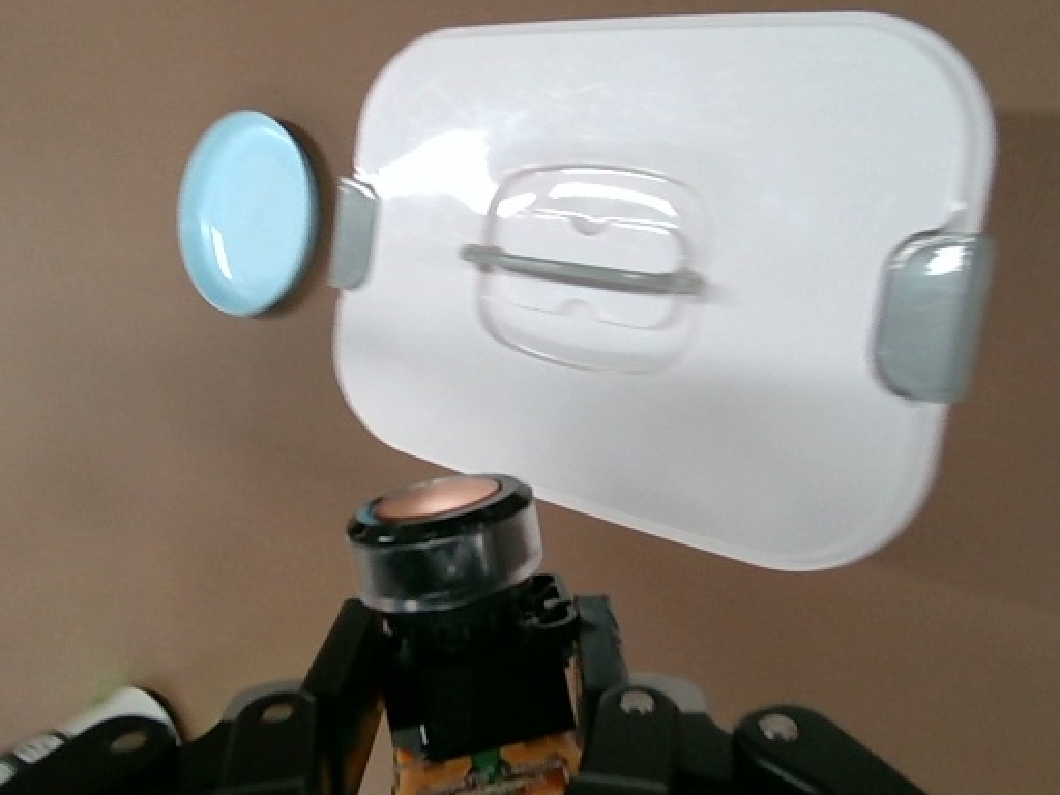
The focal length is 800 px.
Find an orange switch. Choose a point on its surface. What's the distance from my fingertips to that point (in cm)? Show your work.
Where the fingertips would meet: at (475, 638), depth ≈ 16.4 cm
Orange switch: at (446, 549), depth ≈ 13.3 cm
Forward = object depth - fingertip depth = 13.3 - 16.4 = -3.1 cm
Right of the fingertips ≈ -0.3 cm
Down from the fingertips ≈ -2.6 cm
Total distance = sqrt(forward^2 + right^2 + down^2) = sqrt((-3.1)^2 + (-0.3)^2 + (-2.6)^2) = 4.1 cm
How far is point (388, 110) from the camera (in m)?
0.454
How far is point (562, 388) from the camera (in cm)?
40.0
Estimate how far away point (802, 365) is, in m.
0.335
